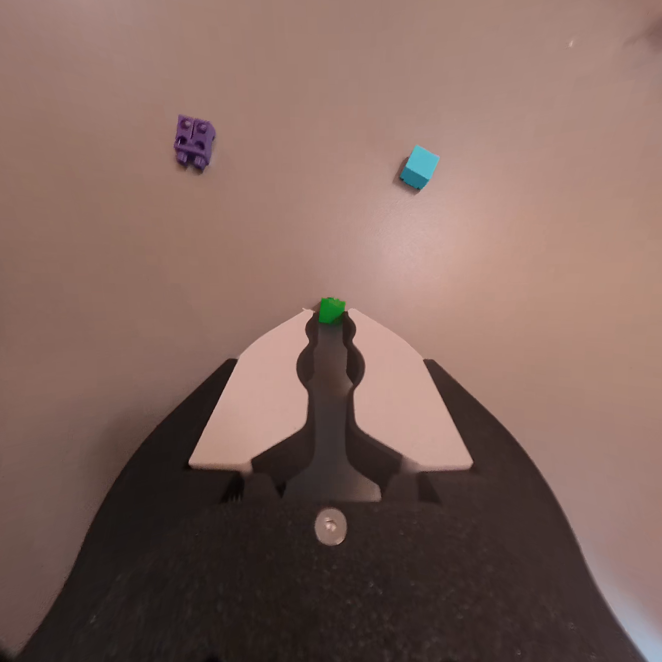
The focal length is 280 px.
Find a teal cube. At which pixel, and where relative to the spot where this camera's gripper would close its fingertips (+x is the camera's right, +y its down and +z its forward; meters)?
(418,167), offset (0.045, -0.076, 0.000)

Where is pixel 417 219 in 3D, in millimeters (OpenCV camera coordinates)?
(48, -62, 154)

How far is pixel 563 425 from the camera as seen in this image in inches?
6.52

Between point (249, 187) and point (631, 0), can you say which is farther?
point (631, 0)

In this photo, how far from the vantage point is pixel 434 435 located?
0.07 m

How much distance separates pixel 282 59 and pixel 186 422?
182 mm

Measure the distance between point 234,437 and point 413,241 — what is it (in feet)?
0.44

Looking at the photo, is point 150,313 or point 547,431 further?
point 547,431

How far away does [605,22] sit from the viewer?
0.16 metres

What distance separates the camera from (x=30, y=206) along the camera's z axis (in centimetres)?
13.3

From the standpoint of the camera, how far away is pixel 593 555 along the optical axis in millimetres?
169

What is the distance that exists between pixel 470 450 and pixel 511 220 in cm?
14.9

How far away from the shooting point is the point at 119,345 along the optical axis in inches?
5.46

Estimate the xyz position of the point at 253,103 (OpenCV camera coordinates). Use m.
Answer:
(-0.040, -0.118, 0.144)

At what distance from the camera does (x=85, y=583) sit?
4.6 cm

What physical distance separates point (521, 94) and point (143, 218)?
0.22 m

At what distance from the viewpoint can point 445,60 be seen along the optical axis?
15.5cm

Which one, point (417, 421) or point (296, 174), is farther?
point (296, 174)
